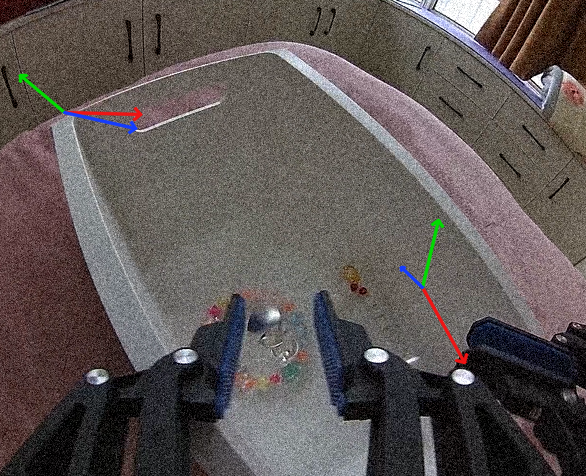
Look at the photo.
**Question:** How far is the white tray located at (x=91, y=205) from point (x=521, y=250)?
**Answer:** Somewhere around 38.1 cm.

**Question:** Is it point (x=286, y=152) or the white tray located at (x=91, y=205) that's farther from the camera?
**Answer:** Point (x=286, y=152), it's more distant.

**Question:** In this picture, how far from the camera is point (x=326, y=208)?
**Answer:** Roughly 23.6 cm from the viewpoint.

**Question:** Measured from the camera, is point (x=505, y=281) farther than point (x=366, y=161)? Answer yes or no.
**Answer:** No

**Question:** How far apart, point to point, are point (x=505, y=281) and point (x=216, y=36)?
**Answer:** It comes to 94.2 cm.

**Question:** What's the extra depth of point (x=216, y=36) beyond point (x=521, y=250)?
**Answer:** 46.7 cm more distance.

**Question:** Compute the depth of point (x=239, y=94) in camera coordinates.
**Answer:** Somewhere near 21.0 cm.

